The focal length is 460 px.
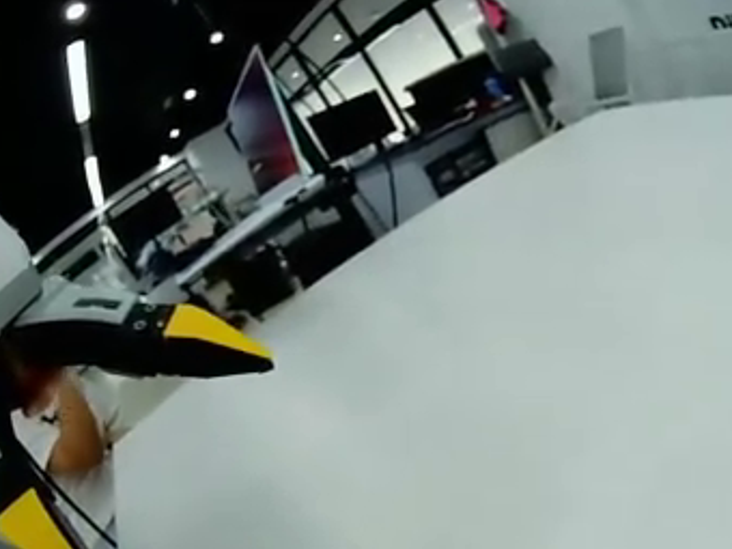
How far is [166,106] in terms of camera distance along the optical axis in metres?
3.936

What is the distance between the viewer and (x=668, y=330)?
0.199m

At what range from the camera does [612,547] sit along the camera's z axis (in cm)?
11.4

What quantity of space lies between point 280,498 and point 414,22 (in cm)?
372.6

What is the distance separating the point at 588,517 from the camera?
0.130 meters

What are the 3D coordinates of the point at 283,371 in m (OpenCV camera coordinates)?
(-0.073, 0.084, 0.390)

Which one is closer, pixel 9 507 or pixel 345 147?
pixel 9 507

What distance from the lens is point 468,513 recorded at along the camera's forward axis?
159mm

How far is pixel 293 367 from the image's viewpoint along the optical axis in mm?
385

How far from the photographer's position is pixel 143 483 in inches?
12.70

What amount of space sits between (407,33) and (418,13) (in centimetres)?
21.4

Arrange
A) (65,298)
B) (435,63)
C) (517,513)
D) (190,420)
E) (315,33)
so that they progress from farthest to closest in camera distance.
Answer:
(315,33) > (435,63) > (190,420) > (65,298) > (517,513)

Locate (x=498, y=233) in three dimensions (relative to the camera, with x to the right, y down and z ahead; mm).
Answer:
(132, -45, 449)

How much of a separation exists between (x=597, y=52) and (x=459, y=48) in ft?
4.841

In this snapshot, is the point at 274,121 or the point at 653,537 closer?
the point at 653,537

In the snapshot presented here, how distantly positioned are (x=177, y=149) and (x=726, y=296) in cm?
525.6

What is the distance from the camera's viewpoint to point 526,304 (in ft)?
0.962

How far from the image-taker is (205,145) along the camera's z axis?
4501 mm

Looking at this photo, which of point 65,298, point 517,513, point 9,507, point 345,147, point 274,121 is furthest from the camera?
point 345,147

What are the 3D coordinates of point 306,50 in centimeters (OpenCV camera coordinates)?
(-54.8, -227.2, 415.4)

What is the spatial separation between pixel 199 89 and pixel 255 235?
13.440 ft

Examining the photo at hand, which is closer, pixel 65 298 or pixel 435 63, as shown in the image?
pixel 65 298

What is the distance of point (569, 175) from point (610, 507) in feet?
1.609
